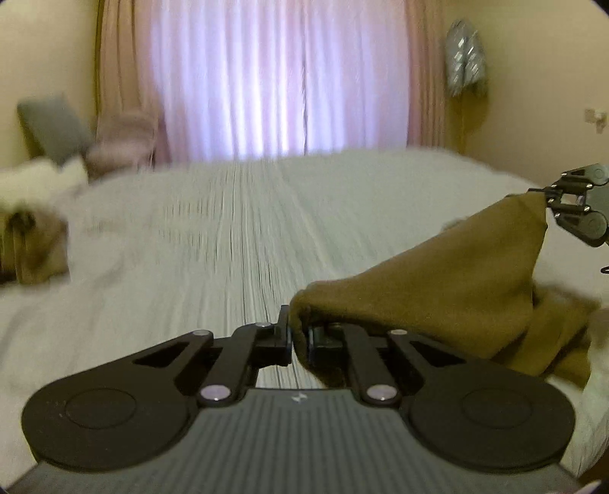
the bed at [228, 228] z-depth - 0.6 meters.
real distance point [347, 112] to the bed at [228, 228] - 1.6 meters.
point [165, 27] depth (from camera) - 1.3 meters.
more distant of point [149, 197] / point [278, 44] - Point [278, 44].
